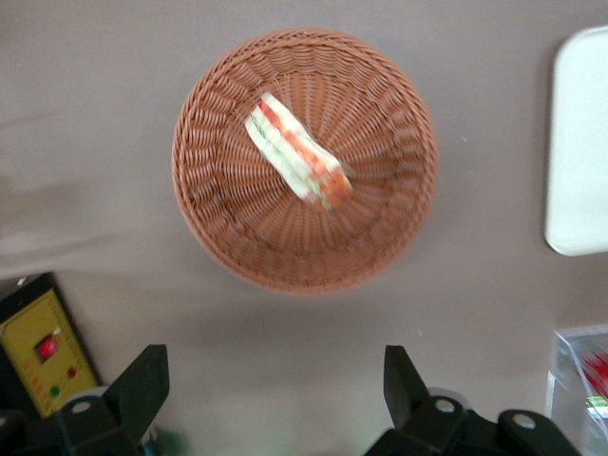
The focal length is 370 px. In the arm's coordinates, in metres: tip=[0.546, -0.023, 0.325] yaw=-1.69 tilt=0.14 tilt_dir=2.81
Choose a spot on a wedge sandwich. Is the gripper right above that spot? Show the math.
Wedge sandwich: pixel (296, 153)
Where the gripper would land: (302, 201)
Error right in the image: about -0.001 m
Error up in the image: about 0.066 m
Image right, in the arm's axes = (cos(yaw), sin(yaw)) = (cos(-1.69), sin(-1.69)) = (-0.119, -0.993)
Image up, in the arm's axes = (-sin(yaw), cos(yaw)) = (0.993, -0.119)
Move = error right * image right + error up * image up = -0.001 * (-0.119, -0.993) + 0.066 * (0.993, -0.119) = (0.066, -0.007) m
New position = tip + move = (0.546, -0.023) + (0.066, -0.007) = (0.612, -0.030) m
Distance to move = sqrt(0.066^2 + (-0.007)^2) = 0.066 m
Lined up (within 0.02 m)? 0.066 >= 0.02, so no
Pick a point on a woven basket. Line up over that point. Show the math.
Woven basket: pixel (218, 228)
Where the gripper would land: (302, 201)
Error right in the image: about -0.101 m
Error up in the image: about -0.028 m
Image right, in the arm's axes = (cos(yaw), sin(yaw)) = (cos(-1.69), sin(-1.69)) = (-0.119, -0.993)
Image up, in the arm's axes = (-sin(yaw), cos(yaw)) = (0.993, -0.119)
Move = error right * image right + error up * image up = -0.101 * (-0.119, -0.993) + (-0.028) * (0.993, -0.119) = (-0.016, 0.104) m
New position = tip + move = (0.546, -0.023) + (-0.016, 0.104) = (0.530, 0.081) m
Distance to move = sqrt((-0.016)^2 + 0.104^2) = 0.105 m
Lined up already (within 0.02 m)? 0.105 >= 0.02, so no
